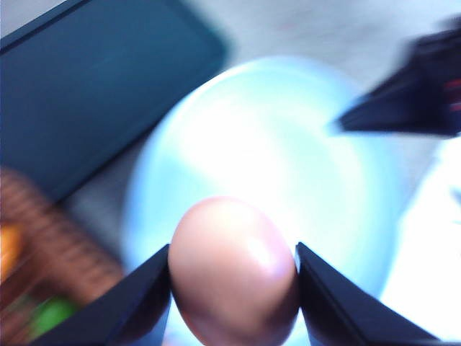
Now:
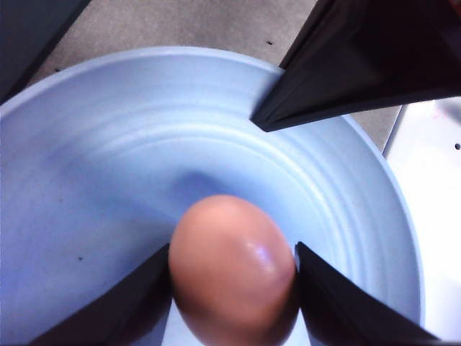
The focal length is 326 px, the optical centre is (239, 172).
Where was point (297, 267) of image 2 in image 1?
on the gripper
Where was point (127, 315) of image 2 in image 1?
on the gripper
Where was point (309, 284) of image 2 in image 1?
on the gripper
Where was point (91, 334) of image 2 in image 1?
on the gripper
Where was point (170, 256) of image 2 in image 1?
on the gripper
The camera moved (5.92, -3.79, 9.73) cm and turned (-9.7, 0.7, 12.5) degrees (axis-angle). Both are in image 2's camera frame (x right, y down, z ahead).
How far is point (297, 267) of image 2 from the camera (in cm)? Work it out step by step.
In image 1: it moves with the camera, so can't triangulate
Depth by eye: about 11.2 cm
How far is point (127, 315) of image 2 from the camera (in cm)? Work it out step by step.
In image 1: it moves with the camera, so can't triangulate
Depth by eye: about 7.8 cm
